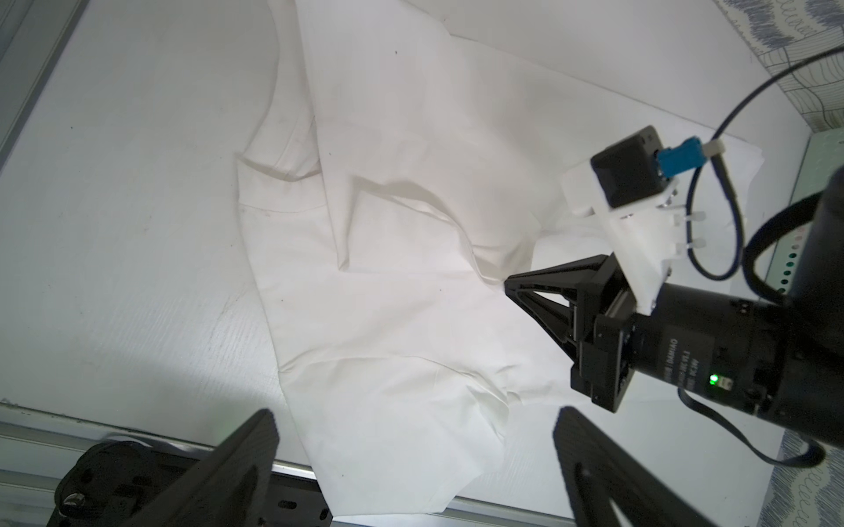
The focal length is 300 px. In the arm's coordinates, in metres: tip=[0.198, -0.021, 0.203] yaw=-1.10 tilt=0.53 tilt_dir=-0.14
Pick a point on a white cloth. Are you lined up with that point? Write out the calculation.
White cloth: pixel (452, 130)
Where the gripper would land: (351, 304)
Offset right in the picture ≈ 0.103 m
Offset up in the picture ≈ 0.161 m
Picture right, in the arm's axes = (cos(yaw), sin(yaw)) = (cos(-1.10), sin(-1.10)) = (0.454, -0.891)
Picture up, in the arm's axes = (-sin(yaw), cos(yaw)) = (0.891, 0.454)
Move = offset right × picture right + offset up × picture up = 0.103 × (0.454, -0.891) + 0.161 × (0.891, 0.454) = (0.190, -0.019) m
New position = tip + move = (0.198, -0.021) + (0.190, -0.019) = (0.388, -0.040) m
Length of the move = √(0.190² + (-0.019)²) = 0.191 m
Lined up (within 0.02 m)? 0.191 ≥ 0.02, so no
